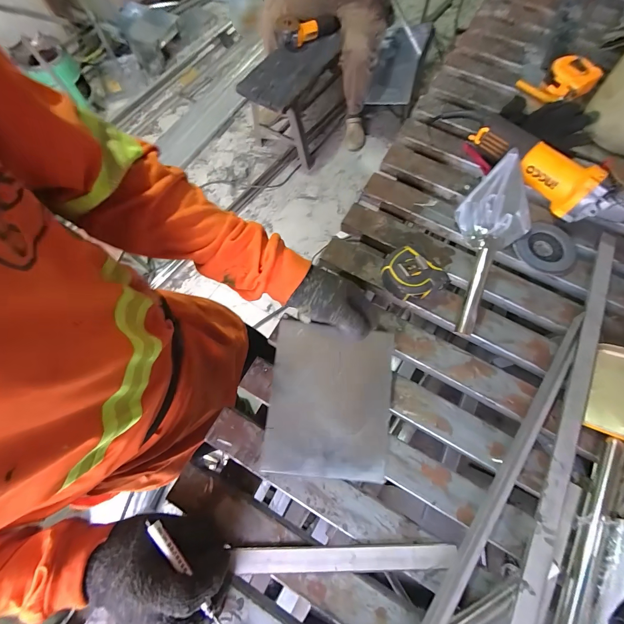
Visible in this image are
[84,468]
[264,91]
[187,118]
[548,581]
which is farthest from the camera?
[187,118]

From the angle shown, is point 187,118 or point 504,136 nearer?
point 504,136

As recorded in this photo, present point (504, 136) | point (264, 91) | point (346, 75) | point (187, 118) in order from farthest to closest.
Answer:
point (187, 118) > point (346, 75) > point (264, 91) > point (504, 136)

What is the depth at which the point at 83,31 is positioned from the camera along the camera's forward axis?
1813mm

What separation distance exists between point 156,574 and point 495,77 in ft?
3.29

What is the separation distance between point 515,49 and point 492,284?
60.8cm

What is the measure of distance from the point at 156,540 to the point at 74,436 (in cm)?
15.7

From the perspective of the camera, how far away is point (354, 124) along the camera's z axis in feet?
5.67

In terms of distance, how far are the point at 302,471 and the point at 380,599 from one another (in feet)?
0.50

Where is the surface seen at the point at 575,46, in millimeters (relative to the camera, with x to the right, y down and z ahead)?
(584, -586, 674)

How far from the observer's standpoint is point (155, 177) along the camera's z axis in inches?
11.82

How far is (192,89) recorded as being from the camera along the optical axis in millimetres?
1852

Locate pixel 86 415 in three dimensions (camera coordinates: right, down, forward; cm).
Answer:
(-17.7, 8.1, 23.9)

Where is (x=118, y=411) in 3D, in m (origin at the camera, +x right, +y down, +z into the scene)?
(-0.177, 0.091, 0.278)

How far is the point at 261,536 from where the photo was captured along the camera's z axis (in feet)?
1.16

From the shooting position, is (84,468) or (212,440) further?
(212,440)

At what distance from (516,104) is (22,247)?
76.1cm

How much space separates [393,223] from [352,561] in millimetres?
464

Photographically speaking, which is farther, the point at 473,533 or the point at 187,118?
the point at 187,118

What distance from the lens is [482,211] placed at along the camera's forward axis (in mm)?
488

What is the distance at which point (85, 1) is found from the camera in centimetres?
168.4

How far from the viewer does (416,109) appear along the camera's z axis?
23.72 inches

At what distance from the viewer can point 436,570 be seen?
0.34 meters
